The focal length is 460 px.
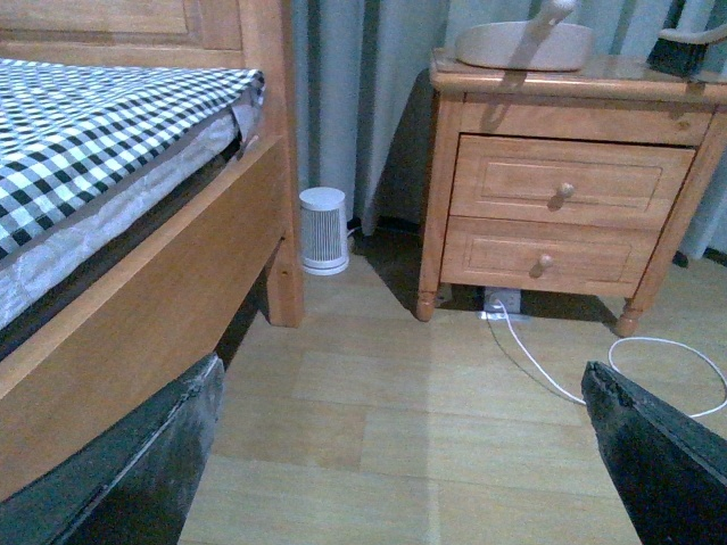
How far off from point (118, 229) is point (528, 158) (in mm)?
656

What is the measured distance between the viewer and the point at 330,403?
77.9 cm

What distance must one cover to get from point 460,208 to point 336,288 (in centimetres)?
37.4

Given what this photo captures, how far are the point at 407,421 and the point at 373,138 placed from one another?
618 millimetres

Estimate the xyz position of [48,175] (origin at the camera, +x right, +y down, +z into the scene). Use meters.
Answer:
(-0.204, -0.063, 0.292)

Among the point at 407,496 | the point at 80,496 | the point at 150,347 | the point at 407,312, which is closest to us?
the point at 80,496

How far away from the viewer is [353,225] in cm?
113.5

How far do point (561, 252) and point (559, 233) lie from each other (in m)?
0.039

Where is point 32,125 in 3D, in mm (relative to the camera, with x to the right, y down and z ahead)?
(-258, -114, 351)

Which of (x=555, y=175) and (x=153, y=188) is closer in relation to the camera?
(x=153, y=188)

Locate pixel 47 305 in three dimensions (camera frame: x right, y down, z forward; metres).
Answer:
(-0.211, 0.022, 0.299)

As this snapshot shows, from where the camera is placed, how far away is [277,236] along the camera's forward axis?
0.715 meters

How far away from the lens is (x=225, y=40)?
2.154 feet

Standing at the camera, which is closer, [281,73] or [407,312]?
[281,73]

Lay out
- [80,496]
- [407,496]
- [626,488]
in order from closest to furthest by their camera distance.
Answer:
1. [80,496]
2. [626,488]
3. [407,496]

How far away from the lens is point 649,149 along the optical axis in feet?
2.452

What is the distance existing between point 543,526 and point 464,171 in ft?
1.849

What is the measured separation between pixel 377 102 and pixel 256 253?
53.6 centimetres

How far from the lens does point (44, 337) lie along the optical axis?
275 millimetres

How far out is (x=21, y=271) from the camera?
269mm

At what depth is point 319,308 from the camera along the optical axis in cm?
100.6

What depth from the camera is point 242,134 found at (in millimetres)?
596

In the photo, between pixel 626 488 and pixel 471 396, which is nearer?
pixel 626 488
